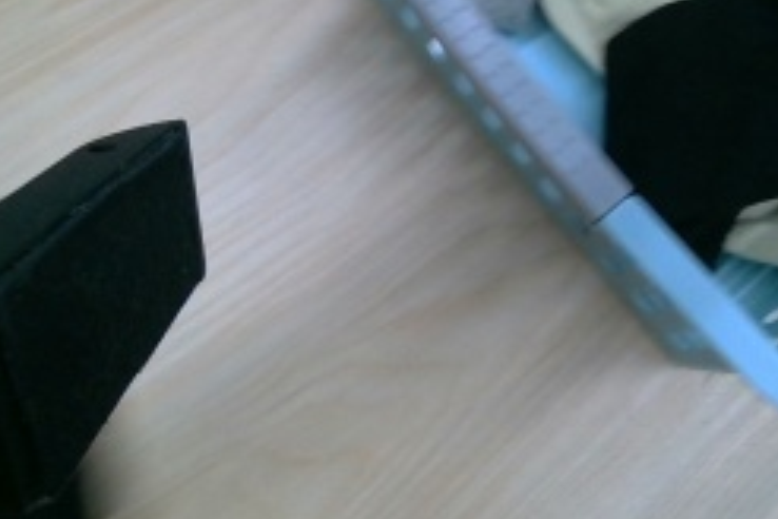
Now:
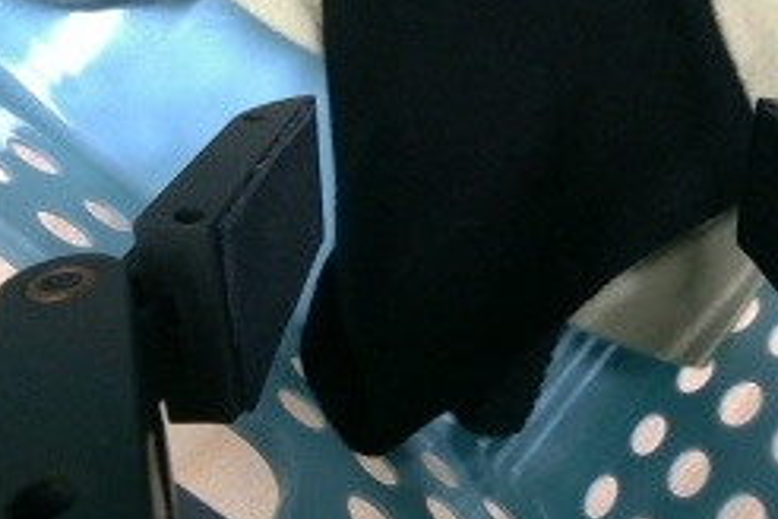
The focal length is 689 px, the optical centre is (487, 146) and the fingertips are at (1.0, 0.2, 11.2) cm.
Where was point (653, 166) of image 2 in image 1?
out of view
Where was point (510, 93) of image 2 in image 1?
[710, 99]
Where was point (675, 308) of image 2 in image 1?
out of view
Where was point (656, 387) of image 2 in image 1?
out of view
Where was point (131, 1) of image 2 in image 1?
[504, 31]
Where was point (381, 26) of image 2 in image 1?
[643, 58]
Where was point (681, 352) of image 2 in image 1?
out of view
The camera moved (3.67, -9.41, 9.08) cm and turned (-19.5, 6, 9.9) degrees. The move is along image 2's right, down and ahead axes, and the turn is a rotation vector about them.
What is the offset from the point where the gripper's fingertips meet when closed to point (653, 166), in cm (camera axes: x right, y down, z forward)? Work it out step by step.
In image 1: out of view, so can't triangulate
Depth by eye ≈ 12.8 cm
Right of the camera = (x - centre x) · depth / focal length = (653 - 487) · 12.8 / 689 = 3.1 cm
Down from the camera = (y - centre y) · depth / focal length = (166 - 146) · 12.8 / 689 = 0.4 cm
From the fingertips = (right, down, depth) - fingertips = (3.1, 0.4, 12.8) - (1.0, 0.2, 11.2) = (2.1, 0.2, 1.6) cm
Between the fingers? no
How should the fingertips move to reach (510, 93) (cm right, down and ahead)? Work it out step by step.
In image 1: (710, 99)
Lens distortion: small
Corrected for the turn = (710, 99) rotated by (19.5, -6, -9.9) degrees = (616, -182)
Parallax in y = -182 - 93 = -275 px
Pixels from centre = -182 - 146 = -328 px
Depth = (focal length · move down - pixels from centre · move ahead) / parallax = (689 · (-9.41) - (-328) · 9.08) / (-275) = (-6483.49 - (-2978.24)) / (-275) = -3505.25 / (-275) = 12.7 cm
Right of the camera = (x - centre x) · depth / focal length = (510 - 487) · 12.7 / 689 = 0.4 cm
Down from the camera = (y - centre y) · depth / focal length = (93 - 146) · 12.7 / 689 = -1.0 cm
From the fingertips = (right, down, depth) - fingertips = (0.4, -1.0, 12.7) - (1.0, 0.2, 11.2) = (-0.6, -1.2, 1.5) cm
Between the fingers? no
